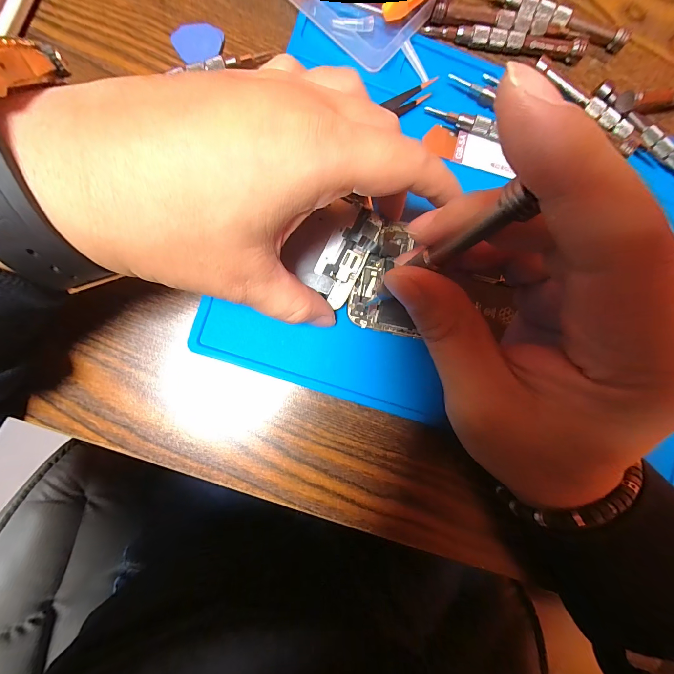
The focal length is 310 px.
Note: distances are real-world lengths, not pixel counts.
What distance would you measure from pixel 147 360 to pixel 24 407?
0.07 m

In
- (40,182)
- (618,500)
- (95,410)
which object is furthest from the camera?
(95,410)

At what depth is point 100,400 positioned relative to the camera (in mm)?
177

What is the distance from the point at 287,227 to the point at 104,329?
0.13m

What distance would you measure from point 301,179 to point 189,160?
34 mm

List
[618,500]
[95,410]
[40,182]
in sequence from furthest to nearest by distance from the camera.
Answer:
[95,410] > [618,500] > [40,182]

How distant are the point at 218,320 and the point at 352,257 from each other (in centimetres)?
8.6

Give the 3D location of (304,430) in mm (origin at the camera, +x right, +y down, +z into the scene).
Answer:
(-19, 55, 186)

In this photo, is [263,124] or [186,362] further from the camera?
[186,362]

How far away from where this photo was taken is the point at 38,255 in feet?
0.32

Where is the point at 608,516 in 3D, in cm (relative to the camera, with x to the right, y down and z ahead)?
(11.0, 7.3, 12.7)

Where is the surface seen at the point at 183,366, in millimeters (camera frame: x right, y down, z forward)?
(-88, 17, 180)

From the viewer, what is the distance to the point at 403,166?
0.389 ft

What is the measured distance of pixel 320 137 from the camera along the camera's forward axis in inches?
4.03

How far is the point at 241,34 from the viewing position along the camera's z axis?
189 millimetres

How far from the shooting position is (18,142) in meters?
0.09

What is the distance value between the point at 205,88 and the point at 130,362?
145 millimetres

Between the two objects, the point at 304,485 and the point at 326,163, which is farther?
the point at 304,485

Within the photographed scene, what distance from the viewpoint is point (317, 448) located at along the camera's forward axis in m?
0.19

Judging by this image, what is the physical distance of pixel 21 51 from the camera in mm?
87

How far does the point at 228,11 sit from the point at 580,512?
0.32 meters

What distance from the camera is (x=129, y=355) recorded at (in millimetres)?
179

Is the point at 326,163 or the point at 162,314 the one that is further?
the point at 162,314
